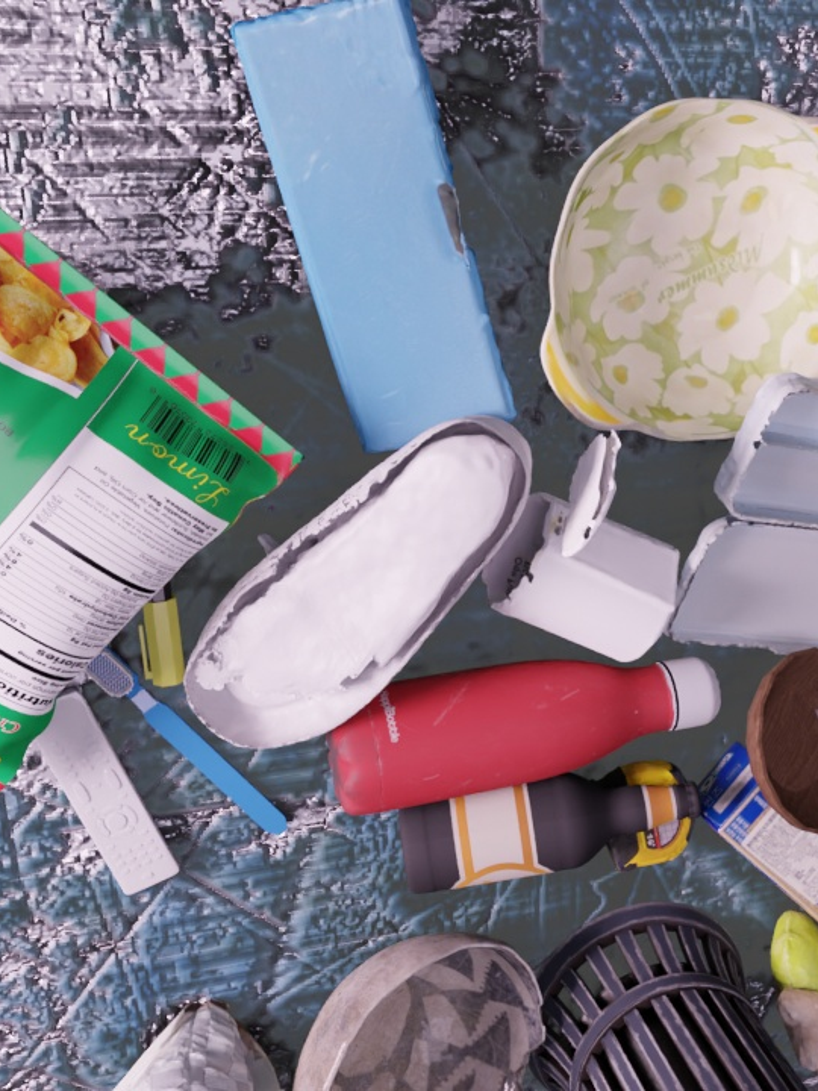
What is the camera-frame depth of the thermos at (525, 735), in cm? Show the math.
Edges: (328, 760), (719, 681)
Real size across the view: about 23.9 cm
Apparent size = sqrt((719 - 328)^2 + (760 - 681)^2) = 399 px
Focal length: about 1390 px
Distance from the camera = focal length * real size / apparent size = 1390 * 23.9 / 399 = 83.3 cm
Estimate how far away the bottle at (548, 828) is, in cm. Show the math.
Edges: (402, 849), (699, 807)
Real size across the view: about 18.3 cm
Apparent size = sqrt((699 - 402)^2 + (849 - 807)^2) = 300 px
Distance from the camera = focal length * real size / apparent size = 1390 * 18.3 / 300 = 84.8 cm
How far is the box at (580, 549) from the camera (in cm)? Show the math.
Edges: (617, 435), (497, 612)
Real size across the view: about 12.1 cm
Apparent size = sqrt((617 - 497)^2 + (612 - 435)^2) = 214 px
Distance from the camera = focal length * real size / apparent size = 1390 * 12.1 / 214 = 78.6 cm
